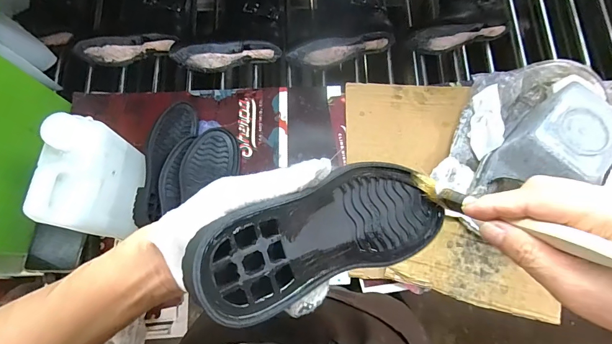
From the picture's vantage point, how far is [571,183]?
0.217 metres

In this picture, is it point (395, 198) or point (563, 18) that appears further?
point (563, 18)

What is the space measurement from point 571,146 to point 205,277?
0.478m

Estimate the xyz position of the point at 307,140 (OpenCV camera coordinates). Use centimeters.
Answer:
(0.3, -5.4, 59.2)

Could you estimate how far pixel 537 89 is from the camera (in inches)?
23.34

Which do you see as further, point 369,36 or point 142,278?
point 369,36

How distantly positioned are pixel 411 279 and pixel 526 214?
12.87 inches

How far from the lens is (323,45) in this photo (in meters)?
0.626

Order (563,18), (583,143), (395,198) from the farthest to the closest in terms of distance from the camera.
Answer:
(563,18) > (583,143) > (395,198)

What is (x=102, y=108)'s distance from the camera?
617 mm

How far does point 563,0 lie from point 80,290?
3.063 feet

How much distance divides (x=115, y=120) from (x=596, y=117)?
72.4 cm

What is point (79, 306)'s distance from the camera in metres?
0.236

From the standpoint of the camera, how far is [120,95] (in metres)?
0.622

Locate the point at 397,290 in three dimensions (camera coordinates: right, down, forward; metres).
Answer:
(0.135, 0.175, 0.522)

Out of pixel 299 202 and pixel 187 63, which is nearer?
pixel 299 202

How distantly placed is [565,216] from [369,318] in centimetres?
22.7

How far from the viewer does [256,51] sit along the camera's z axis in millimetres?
646

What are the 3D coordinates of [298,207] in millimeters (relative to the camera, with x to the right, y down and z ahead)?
(-5, 22, 219)

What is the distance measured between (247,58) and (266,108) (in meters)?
0.116

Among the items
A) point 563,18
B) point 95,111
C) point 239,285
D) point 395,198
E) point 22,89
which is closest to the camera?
point 239,285

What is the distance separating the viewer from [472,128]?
0.569 metres

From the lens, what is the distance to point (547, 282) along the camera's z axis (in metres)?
0.200
